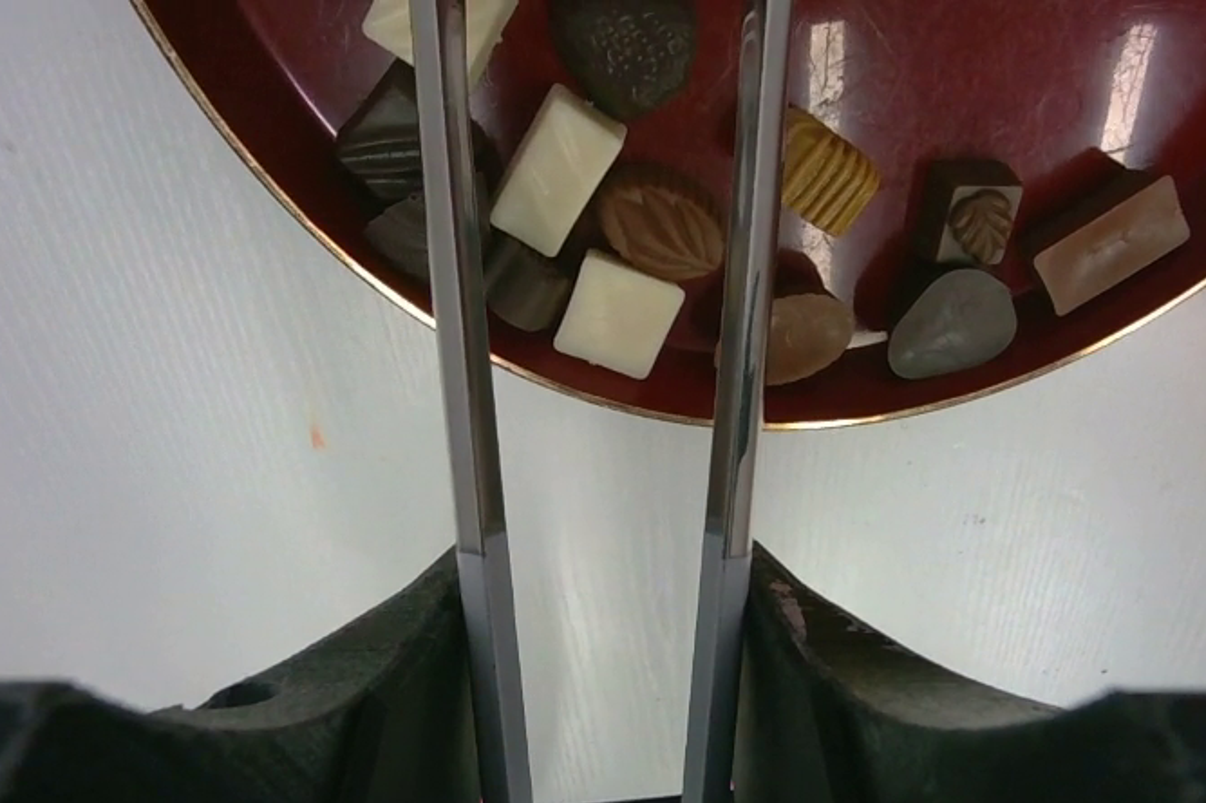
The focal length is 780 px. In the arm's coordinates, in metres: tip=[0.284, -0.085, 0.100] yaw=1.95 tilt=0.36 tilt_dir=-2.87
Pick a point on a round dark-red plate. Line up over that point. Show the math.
Round dark-red plate: pixel (1205, 89)
Where the gripper would land: (598, 389)
Offset right in the image ~ 0.152 m
Offset up in the image ~ 0.069 m
Image right, in the arm's axes = (cos(yaw), sin(yaw)) = (cos(1.95), sin(1.95)) = (-0.370, 0.929)
Image up, in the arm's axes = (-sin(yaw), cos(yaw)) = (-0.929, -0.370)
Move = offset right * image right + offset up * image up = 0.152 * (-0.370, 0.929) + 0.069 * (-0.929, -0.370) = (-0.120, 0.116) m
Goal = tip + move = (0.284, -0.085) + (-0.120, 0.116) = (0.164, 0.031) m
Distance to move = sqrt((-0.120)**2 + 0.116**2) = 0.167 m
Already lined up (within 0.02 m)? 0.167 >= 0.02, so no
